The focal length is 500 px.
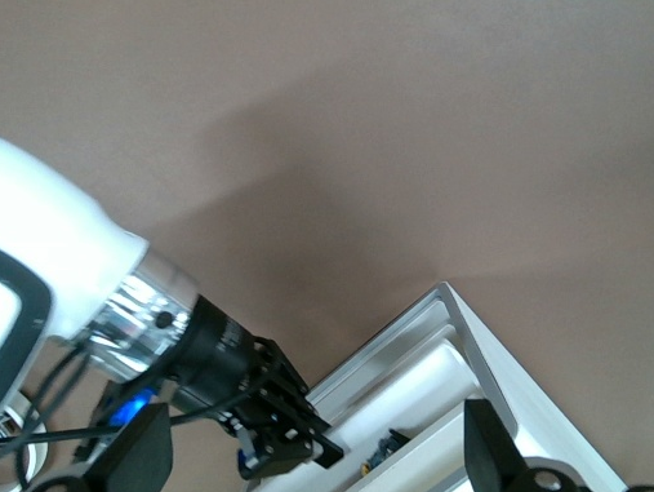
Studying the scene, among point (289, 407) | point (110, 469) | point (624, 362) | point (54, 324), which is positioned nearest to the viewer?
point (110, 469)

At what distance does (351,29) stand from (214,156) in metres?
0.19

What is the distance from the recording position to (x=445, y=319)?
0.46m

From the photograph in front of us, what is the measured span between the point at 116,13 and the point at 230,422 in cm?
41.4

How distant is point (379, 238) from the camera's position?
0.54 meters

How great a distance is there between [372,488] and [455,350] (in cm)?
12.2

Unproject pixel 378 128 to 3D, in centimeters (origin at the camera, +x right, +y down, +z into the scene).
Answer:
(5.3, -12.1, 51.0)

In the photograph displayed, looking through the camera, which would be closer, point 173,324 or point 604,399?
point 173,324

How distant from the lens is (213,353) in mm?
351

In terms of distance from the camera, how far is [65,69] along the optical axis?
52.5 cm

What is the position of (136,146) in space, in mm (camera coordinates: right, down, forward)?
(-204, -107, 539)

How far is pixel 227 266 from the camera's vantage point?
1.848 feet

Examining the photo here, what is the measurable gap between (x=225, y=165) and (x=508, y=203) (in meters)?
0.30

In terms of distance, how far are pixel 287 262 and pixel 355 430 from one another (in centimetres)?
20.0

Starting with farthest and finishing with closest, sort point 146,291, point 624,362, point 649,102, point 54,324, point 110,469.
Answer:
point 624,362 > point 649,102 > point 146,291 > point 54,324 > point 110,469

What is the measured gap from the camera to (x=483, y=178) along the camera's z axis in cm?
51.3

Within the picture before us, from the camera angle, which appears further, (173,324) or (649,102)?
(649,102)

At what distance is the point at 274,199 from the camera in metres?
0.54

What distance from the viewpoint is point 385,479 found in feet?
1.20

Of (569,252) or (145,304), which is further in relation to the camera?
(569,252)

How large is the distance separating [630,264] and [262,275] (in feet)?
1.31

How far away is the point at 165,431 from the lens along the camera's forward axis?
15.0 cm

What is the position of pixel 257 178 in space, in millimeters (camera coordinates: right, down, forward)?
(-74, -72, 536)
